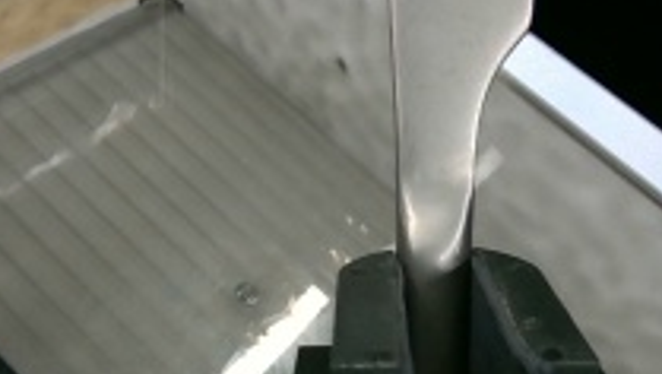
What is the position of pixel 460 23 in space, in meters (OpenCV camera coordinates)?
(0.016, -0.020, 0.088)

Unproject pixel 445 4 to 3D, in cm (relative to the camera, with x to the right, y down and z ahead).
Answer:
(1.4, -2.3, 8.8)

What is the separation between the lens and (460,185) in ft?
0.291

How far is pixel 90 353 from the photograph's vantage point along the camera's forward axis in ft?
0.680

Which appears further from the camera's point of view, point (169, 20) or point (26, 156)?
point (169, 20)

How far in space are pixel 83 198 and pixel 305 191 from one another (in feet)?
0.251

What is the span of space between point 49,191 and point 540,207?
164 millimetres

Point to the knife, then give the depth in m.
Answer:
(451, 118), 0.088 m

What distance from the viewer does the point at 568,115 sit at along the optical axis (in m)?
0.316

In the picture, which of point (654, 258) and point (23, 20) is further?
point (23, 20)

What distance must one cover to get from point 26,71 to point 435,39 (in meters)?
0.216

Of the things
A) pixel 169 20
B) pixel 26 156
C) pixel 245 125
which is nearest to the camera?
pixel 26 156

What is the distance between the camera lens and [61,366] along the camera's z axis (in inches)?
7.99

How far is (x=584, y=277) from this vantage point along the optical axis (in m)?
0.221

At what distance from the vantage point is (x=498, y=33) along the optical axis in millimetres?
88

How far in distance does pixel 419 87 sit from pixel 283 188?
0.170 meters

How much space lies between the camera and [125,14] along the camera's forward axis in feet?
0.947

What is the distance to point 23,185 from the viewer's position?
0.781 ft
